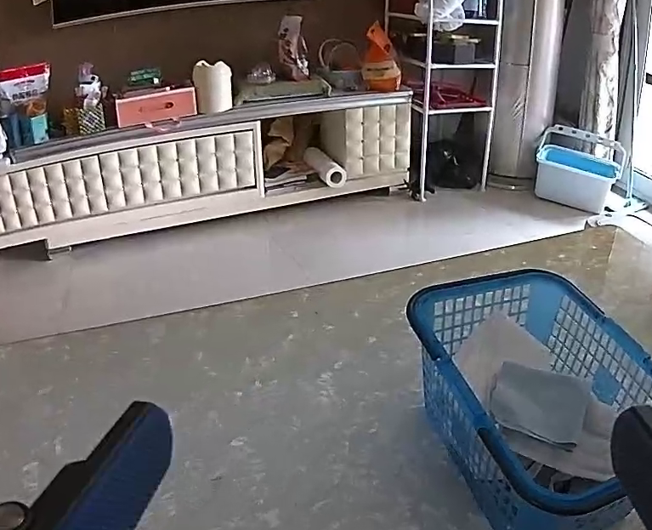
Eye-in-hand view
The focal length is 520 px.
### distance from camera to the TV cabinet near x=184, y=176? Give it in centimetres.
177.6cm

### distance from camera to the blue plastic basket near x=465, y=316? Give it in centimetres.
51.7cm

### distance from camera to the point at x=348, y=211? Give it in centimetres.
198.8cm

### distance from camera to the marble table near x=210, y=448? Give it in centimetres.
51.5cm

### distance from camera to the point at x=261, y=247? Give it in centimetres.
177.6cm

